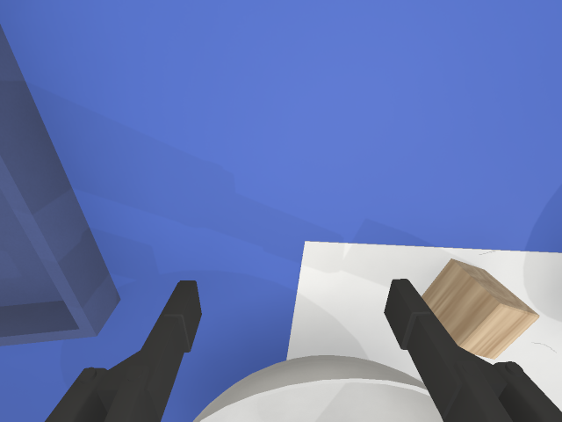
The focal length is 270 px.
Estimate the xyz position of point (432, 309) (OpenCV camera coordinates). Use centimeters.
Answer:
(8.7, 5.6, 15.2)

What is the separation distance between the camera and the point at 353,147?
0.396 feet

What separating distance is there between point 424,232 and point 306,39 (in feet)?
0.364

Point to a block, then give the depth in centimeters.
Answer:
[478, 309], 12.8 centimeters

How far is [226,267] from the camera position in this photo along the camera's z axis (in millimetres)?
145

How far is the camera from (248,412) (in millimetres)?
196

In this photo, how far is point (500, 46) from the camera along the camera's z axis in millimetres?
107

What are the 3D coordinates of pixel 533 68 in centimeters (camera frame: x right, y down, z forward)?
(10.6, -6.0, 11.1)

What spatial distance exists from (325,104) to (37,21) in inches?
4.27

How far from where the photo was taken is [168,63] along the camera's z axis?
0.102 metres

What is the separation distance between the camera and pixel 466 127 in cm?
12.0

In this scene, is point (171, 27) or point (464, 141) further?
point (464, 141)

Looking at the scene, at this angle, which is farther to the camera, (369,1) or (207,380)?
(207,380)

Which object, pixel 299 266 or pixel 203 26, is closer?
pixel 203 26

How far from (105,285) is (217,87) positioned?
0.114 metres

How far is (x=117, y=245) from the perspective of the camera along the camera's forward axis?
135mm

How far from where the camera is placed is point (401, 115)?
0.381 ft

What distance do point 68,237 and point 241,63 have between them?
104mm
